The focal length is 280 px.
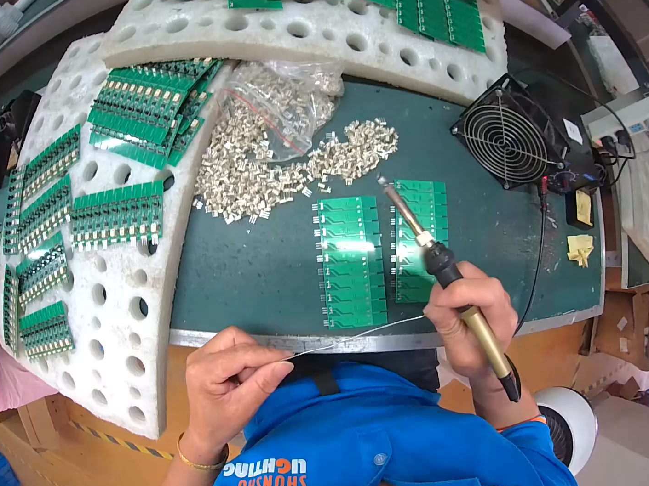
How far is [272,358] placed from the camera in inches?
8.01

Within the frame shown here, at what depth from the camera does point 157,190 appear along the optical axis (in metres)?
0.257

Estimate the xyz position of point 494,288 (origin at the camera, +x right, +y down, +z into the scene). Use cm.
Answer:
(11.0, 2.8, 15.6)

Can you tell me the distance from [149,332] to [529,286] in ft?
1.641

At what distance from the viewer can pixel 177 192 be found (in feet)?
0.854

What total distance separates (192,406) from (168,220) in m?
0.182

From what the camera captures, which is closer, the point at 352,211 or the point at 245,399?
the point at 245,399

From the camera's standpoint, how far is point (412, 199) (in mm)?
313

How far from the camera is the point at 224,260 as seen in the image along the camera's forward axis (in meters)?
0.295

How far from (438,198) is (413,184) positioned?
0.035 meters

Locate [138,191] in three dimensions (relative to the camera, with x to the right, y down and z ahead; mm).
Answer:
(-201, -58, 254)

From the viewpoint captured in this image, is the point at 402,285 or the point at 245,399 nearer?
the point at 245,399

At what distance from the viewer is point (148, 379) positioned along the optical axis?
24.0 centimetres

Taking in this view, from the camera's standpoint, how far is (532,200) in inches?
13.54

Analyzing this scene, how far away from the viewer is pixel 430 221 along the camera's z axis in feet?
1.023

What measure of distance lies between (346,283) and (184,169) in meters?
0.211

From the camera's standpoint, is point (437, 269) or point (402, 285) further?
point (402, 285)

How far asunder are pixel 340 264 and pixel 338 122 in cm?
16.8

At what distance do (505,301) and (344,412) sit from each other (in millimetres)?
211

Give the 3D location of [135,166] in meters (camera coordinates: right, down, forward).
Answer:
(-0.211, -0.088, 0.257)

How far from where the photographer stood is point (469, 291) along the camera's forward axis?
16.2 cm
